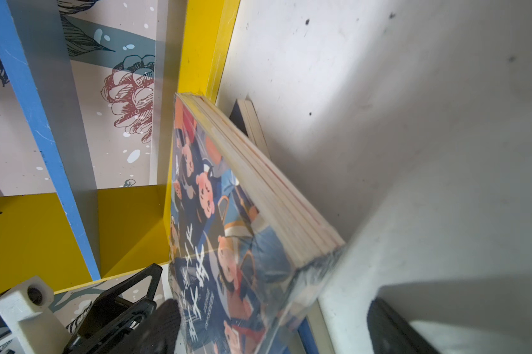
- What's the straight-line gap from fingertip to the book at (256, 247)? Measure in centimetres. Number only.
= 2.9
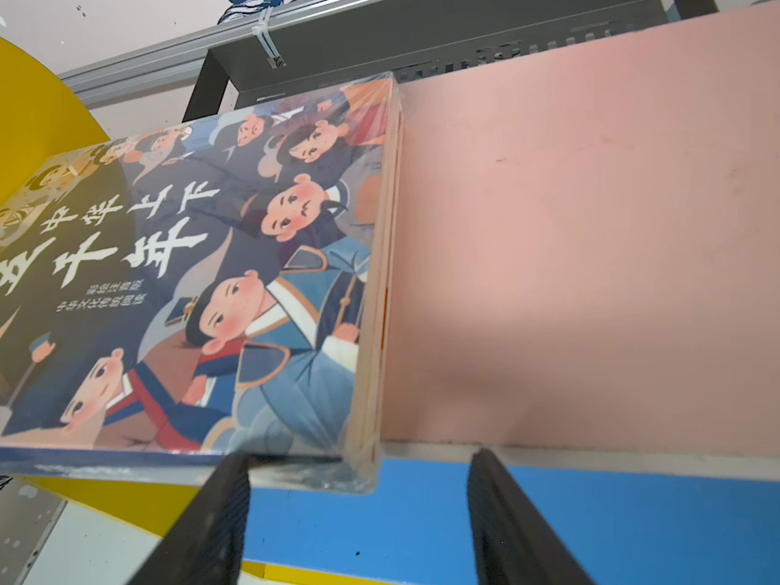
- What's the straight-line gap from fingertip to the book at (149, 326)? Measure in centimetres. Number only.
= 8.0
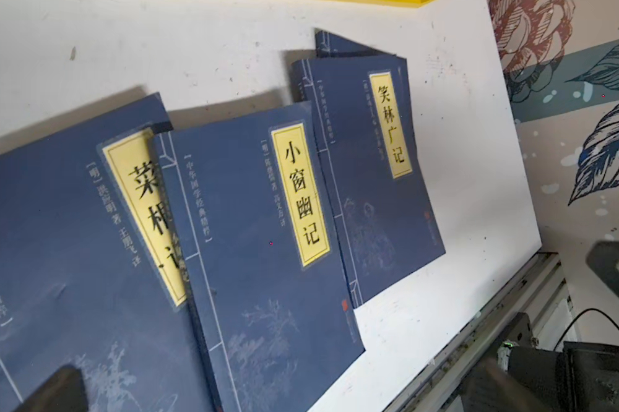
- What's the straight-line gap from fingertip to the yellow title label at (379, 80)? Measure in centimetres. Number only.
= 32.9
